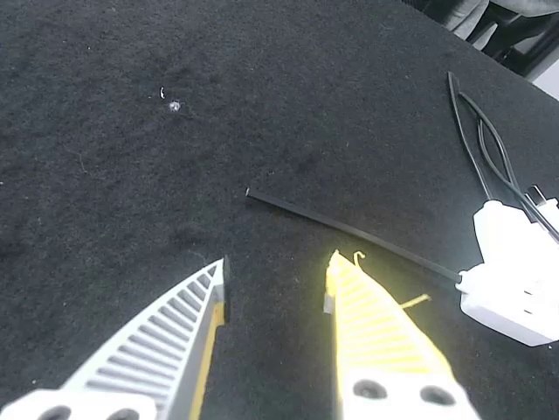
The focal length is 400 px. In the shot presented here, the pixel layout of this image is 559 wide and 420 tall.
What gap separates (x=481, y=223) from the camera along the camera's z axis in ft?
0.834

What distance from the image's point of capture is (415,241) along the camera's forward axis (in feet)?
0.786

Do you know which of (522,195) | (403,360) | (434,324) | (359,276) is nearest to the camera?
(403,360)

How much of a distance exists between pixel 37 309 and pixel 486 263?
0.239 metres

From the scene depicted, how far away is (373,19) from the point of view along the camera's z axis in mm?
343

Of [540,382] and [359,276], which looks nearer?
[359,276]

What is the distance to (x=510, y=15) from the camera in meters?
0.764

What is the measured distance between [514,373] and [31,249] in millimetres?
251

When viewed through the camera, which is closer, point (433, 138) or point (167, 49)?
point (167, 49)

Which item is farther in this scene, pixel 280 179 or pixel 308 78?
pixel 308 78

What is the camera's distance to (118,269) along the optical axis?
179 millimetres

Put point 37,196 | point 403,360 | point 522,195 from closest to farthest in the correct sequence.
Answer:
point 403,360, point 37,196, point 522,195

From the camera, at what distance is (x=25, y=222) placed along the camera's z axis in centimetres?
17.7

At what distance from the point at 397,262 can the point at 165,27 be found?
0.681 feet

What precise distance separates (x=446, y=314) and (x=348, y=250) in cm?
6.5

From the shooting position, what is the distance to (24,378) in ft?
0.490

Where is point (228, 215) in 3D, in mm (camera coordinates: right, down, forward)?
(-22, 6, 209)

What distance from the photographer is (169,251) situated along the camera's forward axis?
0.623ft

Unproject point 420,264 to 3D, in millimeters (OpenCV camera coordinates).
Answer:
(88, 35, 232)

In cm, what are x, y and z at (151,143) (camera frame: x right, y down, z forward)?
(-6.4, -3.3, 21.5)

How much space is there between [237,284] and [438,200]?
0.492 ft

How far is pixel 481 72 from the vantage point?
35.2 cm

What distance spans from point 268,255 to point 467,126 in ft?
0.674
